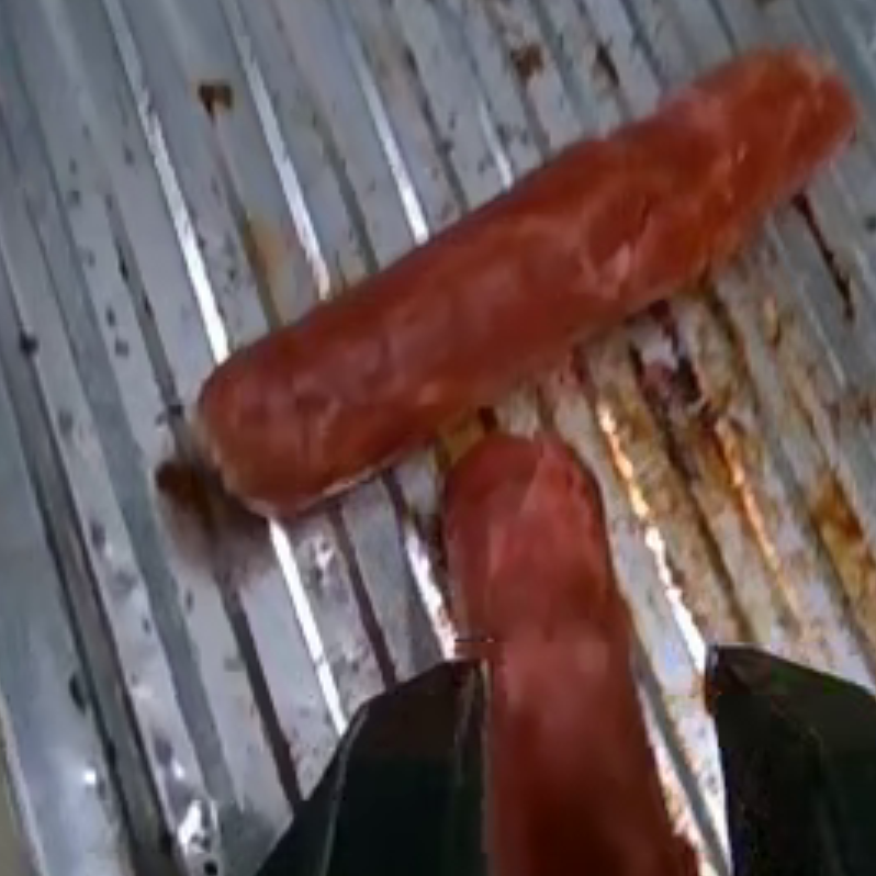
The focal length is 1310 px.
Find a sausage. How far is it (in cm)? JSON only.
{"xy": [643, 209], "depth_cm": 13.8}
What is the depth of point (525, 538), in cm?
12.4
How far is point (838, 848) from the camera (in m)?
0.069
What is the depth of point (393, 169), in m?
0.150
